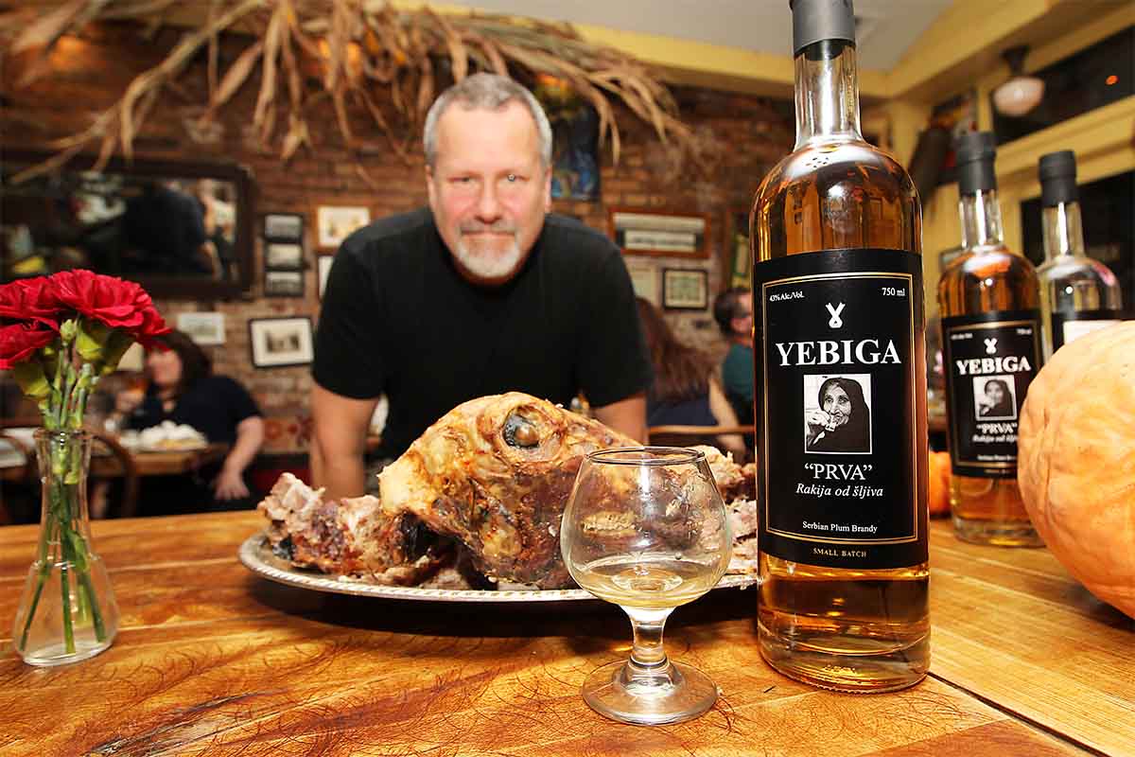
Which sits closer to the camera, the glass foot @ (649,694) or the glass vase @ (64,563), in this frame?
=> The glass foot.
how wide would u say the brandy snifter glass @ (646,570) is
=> 7.2cm.
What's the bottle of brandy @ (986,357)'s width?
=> 7.2cm.
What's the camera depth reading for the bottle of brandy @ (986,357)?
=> 66.9cm.
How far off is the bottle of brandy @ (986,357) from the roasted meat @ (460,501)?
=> 41.2cm.
